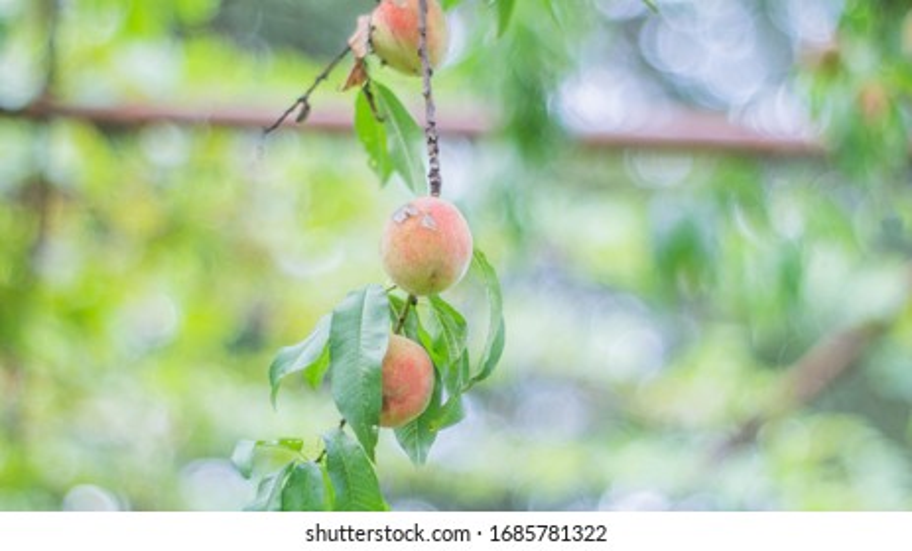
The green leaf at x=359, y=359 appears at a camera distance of 1019 mm.
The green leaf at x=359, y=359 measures 28 mm across.
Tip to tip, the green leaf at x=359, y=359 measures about 86 mm.
